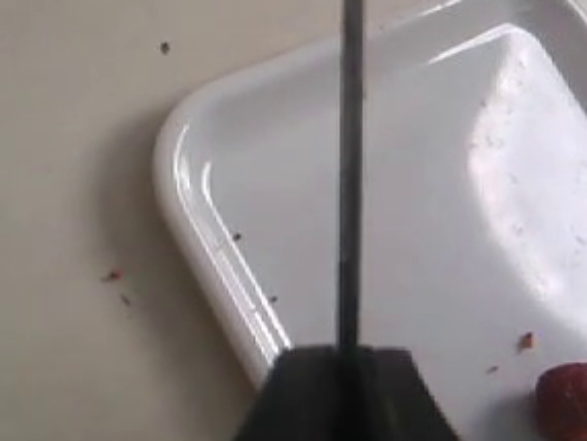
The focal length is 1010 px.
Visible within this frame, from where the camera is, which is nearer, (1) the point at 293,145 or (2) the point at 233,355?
(2) the point at 233,355

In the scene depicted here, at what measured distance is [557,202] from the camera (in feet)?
1.12

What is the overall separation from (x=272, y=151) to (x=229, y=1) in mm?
51

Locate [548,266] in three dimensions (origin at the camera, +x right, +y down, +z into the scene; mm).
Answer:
(84, 15, 331)

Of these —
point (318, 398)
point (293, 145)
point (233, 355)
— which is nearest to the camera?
point (318, 398)

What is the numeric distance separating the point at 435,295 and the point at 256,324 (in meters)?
0.06

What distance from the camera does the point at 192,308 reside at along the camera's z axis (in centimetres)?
27.2

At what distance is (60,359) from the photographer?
0.25 metres

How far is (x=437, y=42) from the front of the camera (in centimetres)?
34.0

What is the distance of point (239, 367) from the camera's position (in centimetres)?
27.2

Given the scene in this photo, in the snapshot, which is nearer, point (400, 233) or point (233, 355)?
point (233, 355)

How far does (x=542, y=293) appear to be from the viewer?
326mm

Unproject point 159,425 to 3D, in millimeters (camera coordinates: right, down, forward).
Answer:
(-33, 50, 258)

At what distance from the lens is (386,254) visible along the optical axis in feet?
0.99

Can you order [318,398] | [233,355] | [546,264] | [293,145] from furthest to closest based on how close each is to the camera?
[546,264], [293,145], [233,355], [318,398]

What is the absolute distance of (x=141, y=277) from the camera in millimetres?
267

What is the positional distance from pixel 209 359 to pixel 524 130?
5.68 inches

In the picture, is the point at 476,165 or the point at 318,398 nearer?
the point at 318,398

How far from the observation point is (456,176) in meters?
0.33

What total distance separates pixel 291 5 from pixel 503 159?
0.09 meters

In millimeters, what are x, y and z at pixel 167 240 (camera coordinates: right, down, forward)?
(-34, 5, 275)

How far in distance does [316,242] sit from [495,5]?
0.12 m

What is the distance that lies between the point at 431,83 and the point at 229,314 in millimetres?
114
